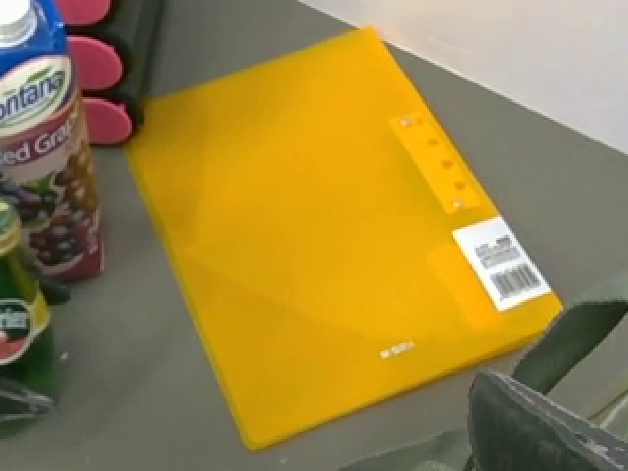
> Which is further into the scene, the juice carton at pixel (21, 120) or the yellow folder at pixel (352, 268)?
It would be the yellow folder.
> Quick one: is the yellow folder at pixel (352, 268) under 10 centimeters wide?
No.
